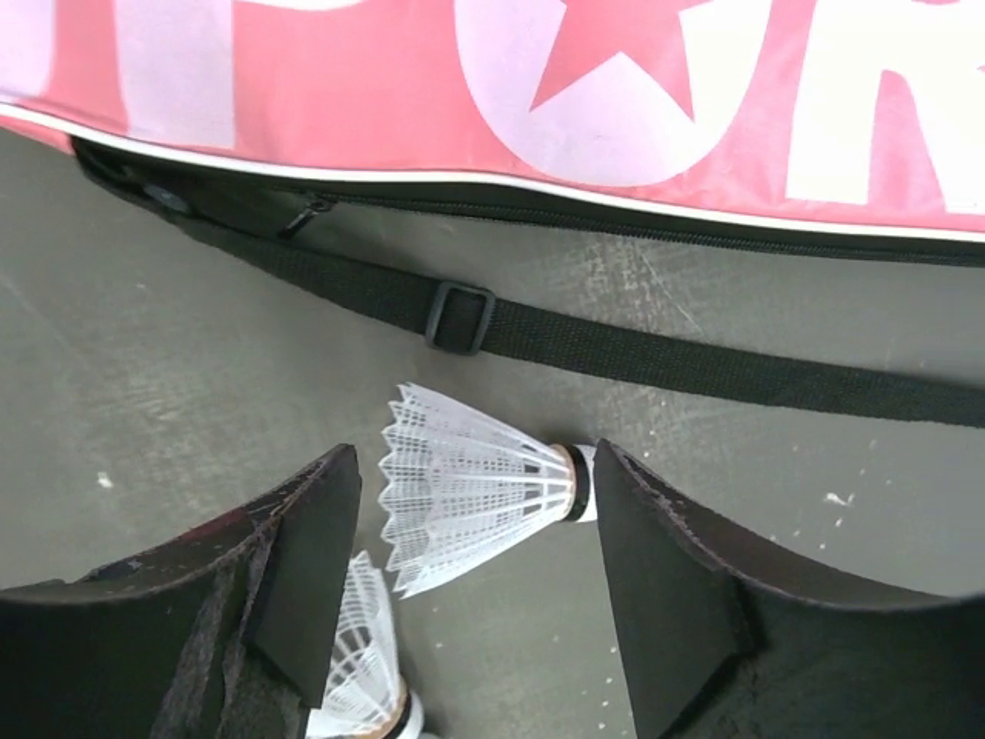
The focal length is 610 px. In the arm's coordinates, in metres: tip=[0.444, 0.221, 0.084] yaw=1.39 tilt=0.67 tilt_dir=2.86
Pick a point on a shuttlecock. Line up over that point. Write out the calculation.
Shuttlecock: pixel (473, 485)
Where the gripper would land: (466, 405)
Gap right in the picture ≈ 0.002 m
Gap up in the picture ≈ -0.022 m
Picture right, in the arm's axes = (cos(yaw), sin(yaw)) = (cos(1.39), sin(1.39)) = (0.180, 0.984)
Picture up, in the arm's axes = (-sin(yaw), cos(yaw)) = (-0.984, 0.180)
Move = gap right · picture right + gap up · picture up = 0.002 · (0.180, 0.984) + (-0.022) · (-0.984, 0.180) = (0.022, -0.002) m
Target = tip + move = (0.444, 0.221) + (0.022, -0.002) = (0.466, 0.219) m
Length of the move = √(0.022² + (-0.002)²) = 0.022 m
Already lined up (within 0.02 m)? 0.022 ≥ 0.02, so no
